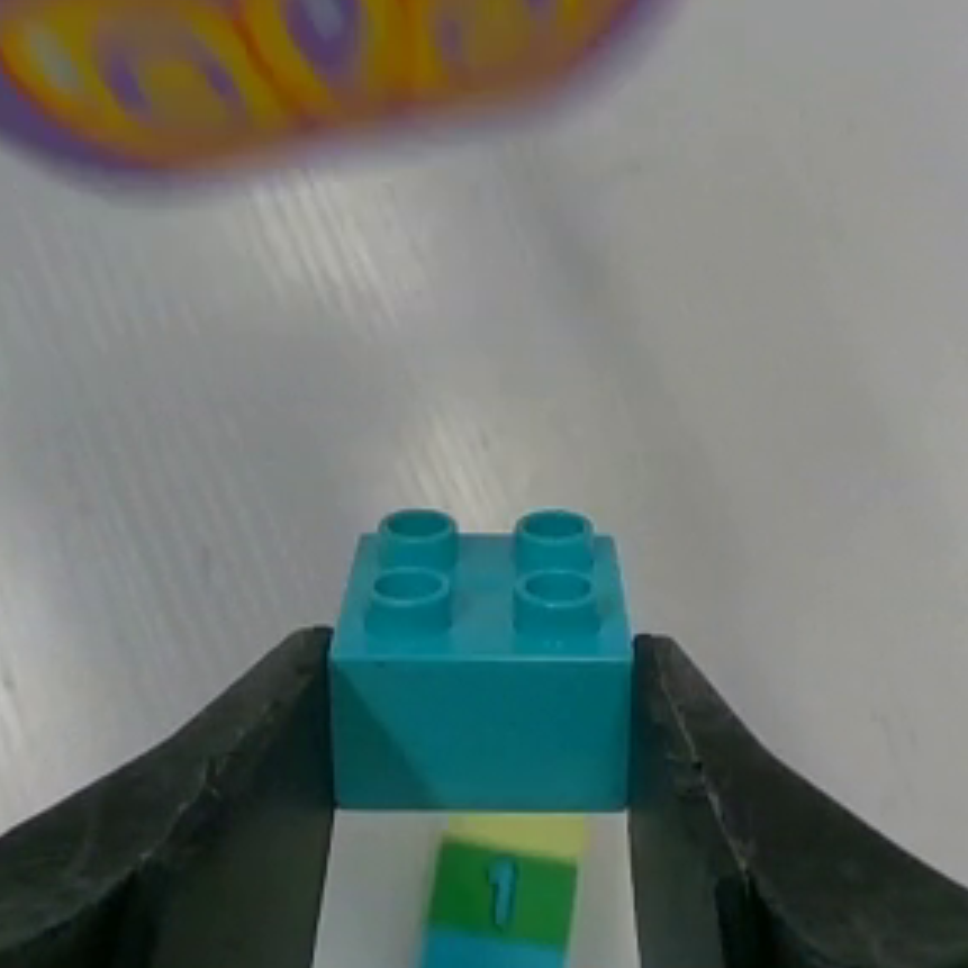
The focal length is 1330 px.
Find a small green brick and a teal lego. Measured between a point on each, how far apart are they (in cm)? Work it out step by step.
Small green brick: at (507, 895), depth ≈ 28.0 cm
Teal lego: at (484, 642), depth ≈ 14.1 cm
Offset across the image ≈ 6.8 cm
Depth offset = 28.0 − 14.1 = 13.9 cm
Straight-line distance = √(offset across the image² + depth offset²) = √(6.8² + 13.9²) = 15.5 cm
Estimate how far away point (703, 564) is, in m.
0.34
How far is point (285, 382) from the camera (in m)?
0.34
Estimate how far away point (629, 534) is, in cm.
34.1
